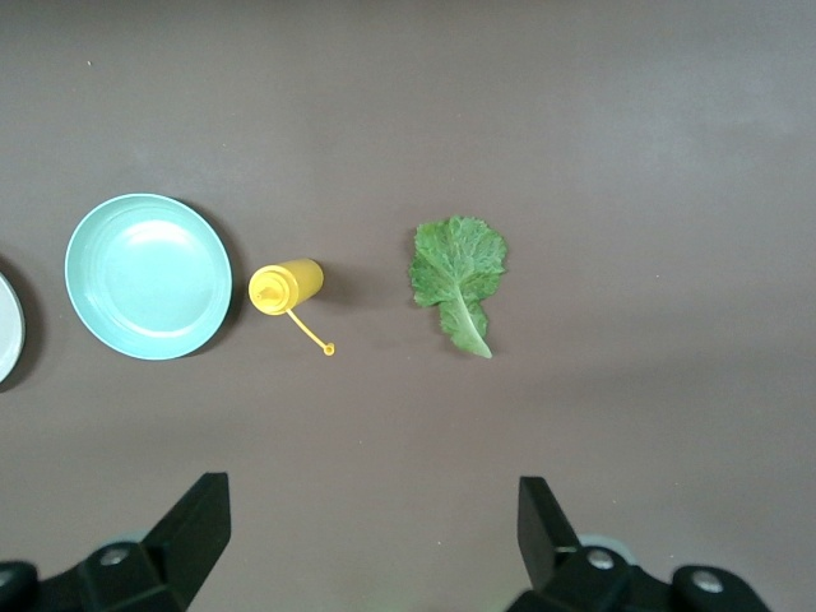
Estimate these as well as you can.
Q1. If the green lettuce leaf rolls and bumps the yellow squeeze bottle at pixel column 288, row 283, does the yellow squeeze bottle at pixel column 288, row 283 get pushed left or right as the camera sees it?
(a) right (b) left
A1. b

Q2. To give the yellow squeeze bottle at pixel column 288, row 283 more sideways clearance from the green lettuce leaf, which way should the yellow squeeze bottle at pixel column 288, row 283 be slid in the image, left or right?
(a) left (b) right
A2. a

